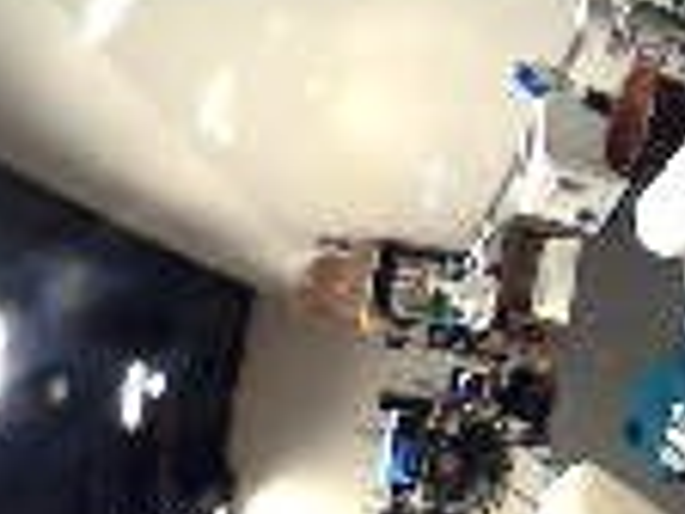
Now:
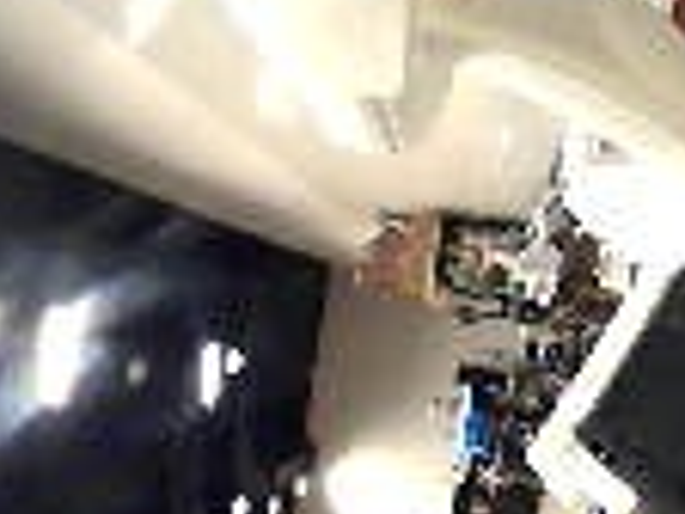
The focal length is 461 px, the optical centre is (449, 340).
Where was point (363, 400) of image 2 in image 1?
[283, 431]
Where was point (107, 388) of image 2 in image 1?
[30, 407]
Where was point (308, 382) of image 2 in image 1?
[228, 411]
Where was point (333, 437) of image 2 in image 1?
[252, 467]
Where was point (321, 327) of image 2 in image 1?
[241, 355]
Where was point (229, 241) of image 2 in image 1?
[156, 260]
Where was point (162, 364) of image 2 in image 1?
[84, 384]
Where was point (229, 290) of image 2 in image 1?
[153, 311]
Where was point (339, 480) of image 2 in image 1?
[259, 510]
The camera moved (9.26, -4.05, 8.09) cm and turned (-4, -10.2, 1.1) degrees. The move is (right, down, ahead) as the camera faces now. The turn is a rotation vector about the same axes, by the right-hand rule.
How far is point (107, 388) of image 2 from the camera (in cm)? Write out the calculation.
Match in image 1: (30, 407)
Lens distortion: too large to triangulate
Depth by eye: about 310.2 cm
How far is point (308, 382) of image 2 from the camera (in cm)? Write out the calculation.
Match in image 1: (228, 411)
Lens distortion: too large to triangulate
Depth by eye: about 608.0 cm
